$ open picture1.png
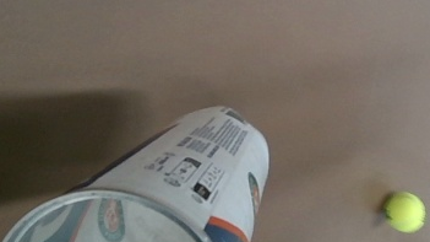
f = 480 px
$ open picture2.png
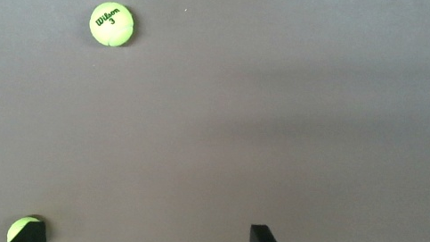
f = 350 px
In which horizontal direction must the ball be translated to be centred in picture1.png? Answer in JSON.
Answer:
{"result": "left"}
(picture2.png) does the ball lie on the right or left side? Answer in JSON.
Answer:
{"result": "left"}
